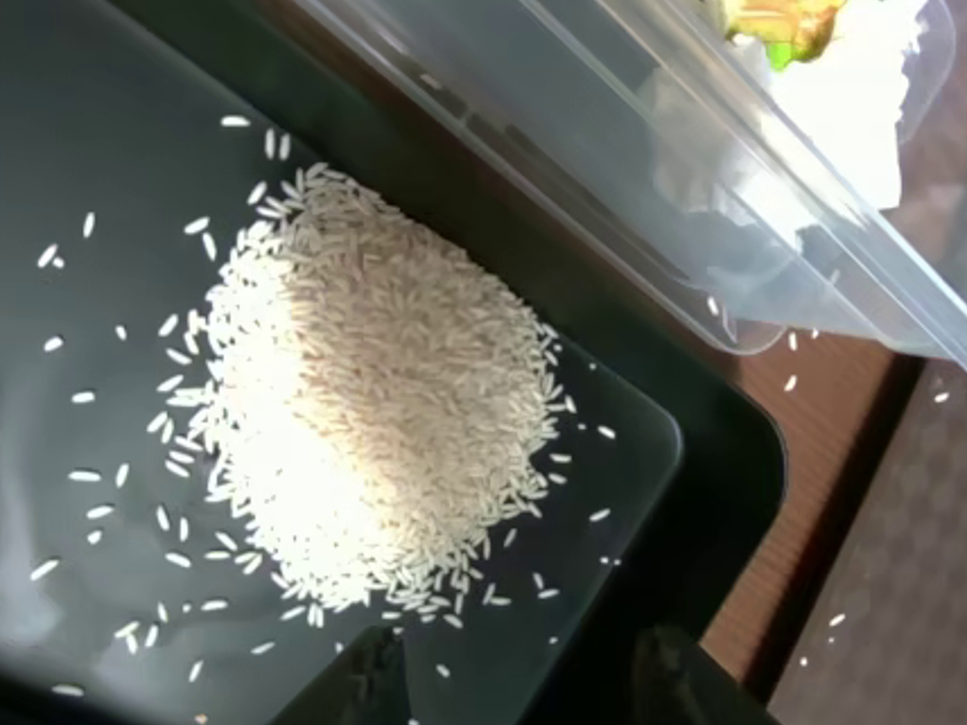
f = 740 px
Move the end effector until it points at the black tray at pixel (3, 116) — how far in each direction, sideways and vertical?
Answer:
0.118 m left / 0.058 m up
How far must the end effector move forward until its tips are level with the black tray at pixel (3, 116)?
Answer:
0.109 m
